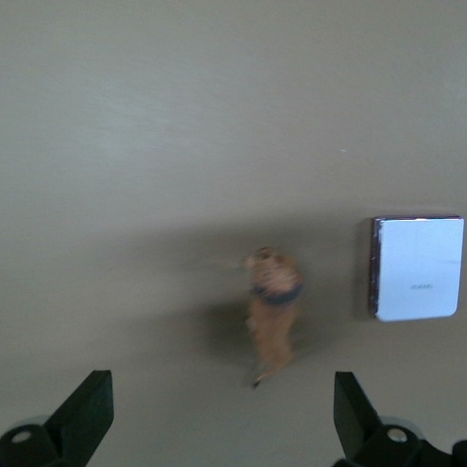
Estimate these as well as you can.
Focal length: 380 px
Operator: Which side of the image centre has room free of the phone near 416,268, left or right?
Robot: left
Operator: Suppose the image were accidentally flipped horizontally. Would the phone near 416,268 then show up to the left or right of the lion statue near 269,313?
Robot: left
